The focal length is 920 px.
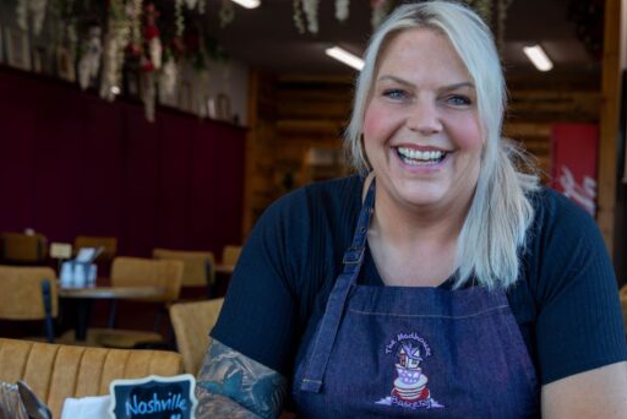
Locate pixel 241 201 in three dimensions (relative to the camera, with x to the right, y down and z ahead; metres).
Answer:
(-1.13, -0.12, 14.65)

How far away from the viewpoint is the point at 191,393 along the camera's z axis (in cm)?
115

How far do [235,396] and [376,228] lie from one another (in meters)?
0.41

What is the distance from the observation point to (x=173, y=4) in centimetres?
1017

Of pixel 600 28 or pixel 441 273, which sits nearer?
pixel 441 273

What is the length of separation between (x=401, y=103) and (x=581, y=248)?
1.36 ft

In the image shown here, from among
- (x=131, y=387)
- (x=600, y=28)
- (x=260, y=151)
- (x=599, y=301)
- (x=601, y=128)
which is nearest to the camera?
(x=131, y=387)

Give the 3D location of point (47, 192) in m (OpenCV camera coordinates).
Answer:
(-2.82, -0.17, 9.91)

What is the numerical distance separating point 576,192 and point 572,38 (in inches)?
195

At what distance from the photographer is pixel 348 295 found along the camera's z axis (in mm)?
1626

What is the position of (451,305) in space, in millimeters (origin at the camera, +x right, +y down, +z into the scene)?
(236, 164, 1557)

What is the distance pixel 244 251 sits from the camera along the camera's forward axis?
5.71 ft

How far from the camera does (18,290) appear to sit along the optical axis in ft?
16.5

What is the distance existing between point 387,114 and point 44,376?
3.38ft

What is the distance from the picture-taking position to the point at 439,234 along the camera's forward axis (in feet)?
5.61

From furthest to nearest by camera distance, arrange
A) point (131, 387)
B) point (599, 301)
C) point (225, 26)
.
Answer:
point (225, 26) → point (599, 301) → point (131, 387)

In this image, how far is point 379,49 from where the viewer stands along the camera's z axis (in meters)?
1.71

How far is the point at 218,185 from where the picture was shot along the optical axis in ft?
45.3

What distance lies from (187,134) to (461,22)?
37.3ft

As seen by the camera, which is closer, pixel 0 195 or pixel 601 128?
pixel 601 128

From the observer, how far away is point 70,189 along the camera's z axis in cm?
1030

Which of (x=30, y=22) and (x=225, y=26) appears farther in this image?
(x=225, y=26)

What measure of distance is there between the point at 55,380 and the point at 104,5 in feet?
25.4
